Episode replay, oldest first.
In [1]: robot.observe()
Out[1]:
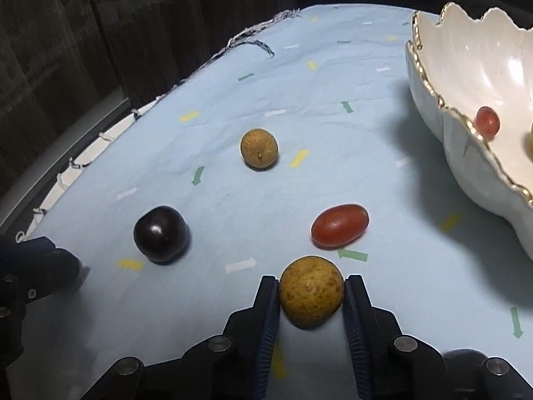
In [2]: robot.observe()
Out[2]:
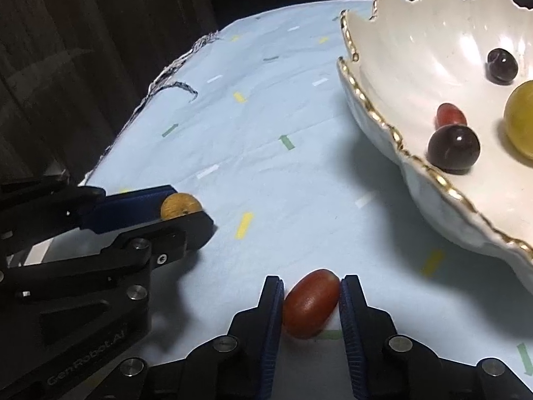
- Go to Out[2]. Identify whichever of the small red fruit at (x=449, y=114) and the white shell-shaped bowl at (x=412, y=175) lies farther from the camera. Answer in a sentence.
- That would be the small red fruit.
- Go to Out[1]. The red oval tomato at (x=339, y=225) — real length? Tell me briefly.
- 3.0 cm.
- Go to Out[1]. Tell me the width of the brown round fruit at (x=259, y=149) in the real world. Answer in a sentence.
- I'd estimate 2.2 cm.
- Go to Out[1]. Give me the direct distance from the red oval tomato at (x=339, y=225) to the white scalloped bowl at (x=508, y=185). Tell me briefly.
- Estimated: 7.7 cm.
